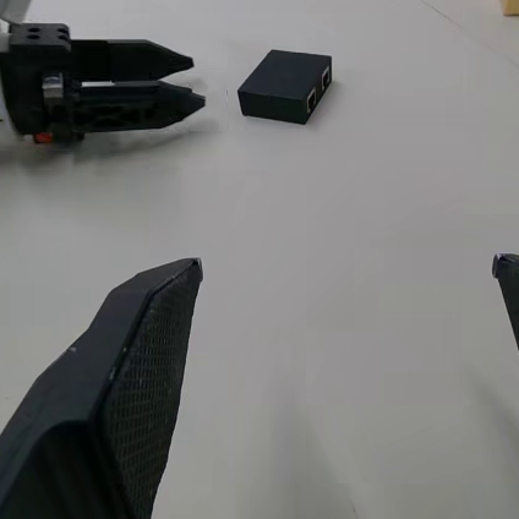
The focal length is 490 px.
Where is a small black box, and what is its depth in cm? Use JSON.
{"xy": [285, 88], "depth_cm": 29.8}
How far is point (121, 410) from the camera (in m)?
0.062
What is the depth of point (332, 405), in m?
0.174
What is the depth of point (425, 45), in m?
0.359
